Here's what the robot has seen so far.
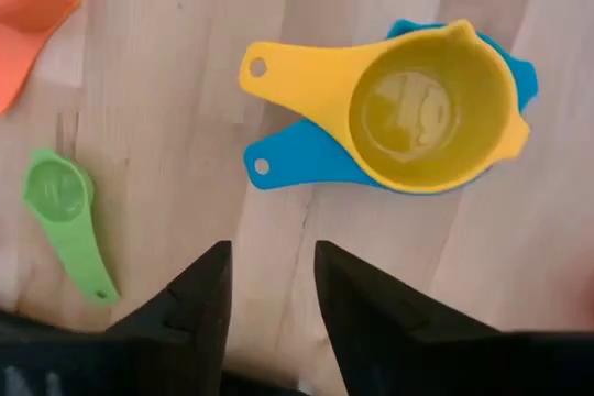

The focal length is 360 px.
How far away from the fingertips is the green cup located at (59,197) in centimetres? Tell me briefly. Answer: My estimate: 21.0 centimeters.
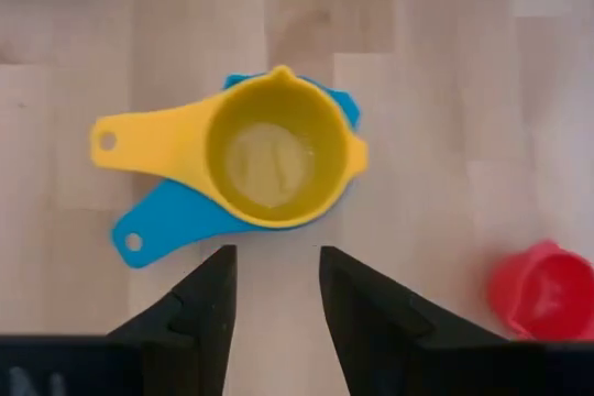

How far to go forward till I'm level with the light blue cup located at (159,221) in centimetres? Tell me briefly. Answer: Around 8.2 centimeters forward.
